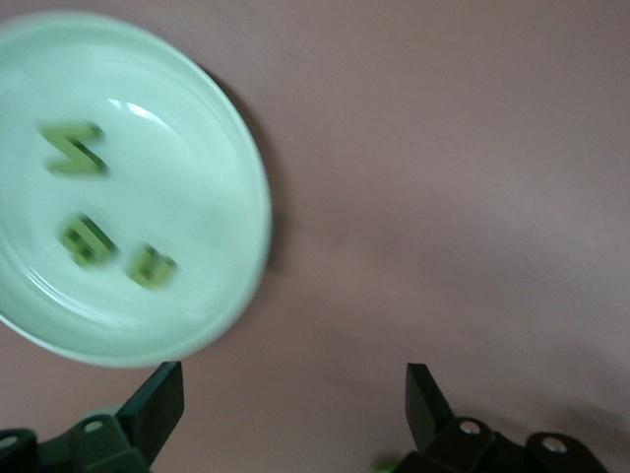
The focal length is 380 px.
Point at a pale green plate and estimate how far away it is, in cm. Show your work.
Position in the image: (227, 168)
Opposite edges: (135, 28), (135, 367)
Size in pixels = 367 - 28 = 339 px
Actual size ≈ 19.6 cm
Distance from the camera = focal length * actual size / size in pixels = 380 * 19.6 / 339 = 22.0 cm
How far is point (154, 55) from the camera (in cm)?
20.4
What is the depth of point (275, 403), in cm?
27.8
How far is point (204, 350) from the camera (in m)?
0.27
